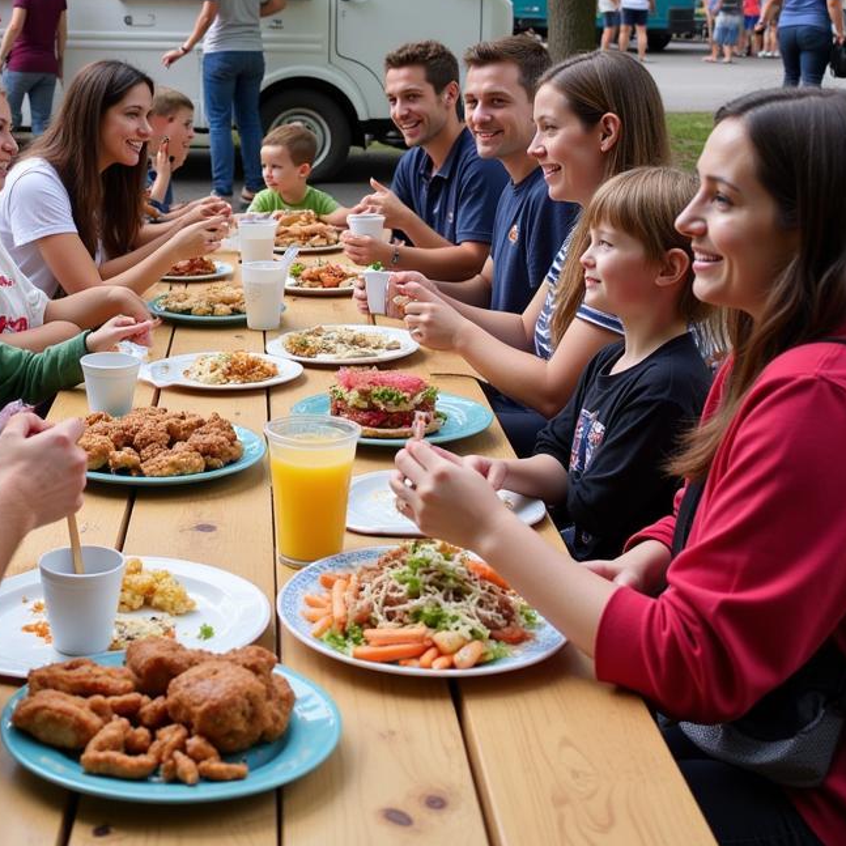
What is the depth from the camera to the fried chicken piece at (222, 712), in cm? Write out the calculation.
Edges: (165, 706), (266, 706)
Real span across the line of sight ≈ 12.1 cm
Span in pixels = 266 - 165 = 101 px
Focal length ≈ 1430 px
Distance from the camera = focal length × real span / span in pixels = 1430 × 12.1 / 101 = 171.3 cm
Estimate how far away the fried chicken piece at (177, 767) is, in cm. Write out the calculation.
Edges: (160, 769), (199, 770)
Real span across the line of sight ≈ 4.5 cm
Span in pixels = √((199 - 160)² + (770 - 769)²) = 39 px
Distance from the camera = focal length × real span / span in pixels = 1430 × 4.5 / 39 = 165.0 cm
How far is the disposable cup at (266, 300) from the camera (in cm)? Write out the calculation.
Edges: (263, 260), (263, 331)
Real span across the line of sight ≈ 20.9 cm
Span in pixels = 331 - 260 = 71 px
Distance from the camera = focal length × real span / span in pixels = 1430 × 20.9 / 71 = 420.9 cm
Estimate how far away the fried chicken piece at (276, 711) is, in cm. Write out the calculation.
Edges: (279, 672), (276, 741)
Real span across the line of sight ≈ 8.5 cm
Span in pixels = √((279 - 276)² + (741 - 672)²) = 69 px
Distance from the camera = focal length × real span / span in pixels = 1430 × 8.5 / 69 = 176.2 cm
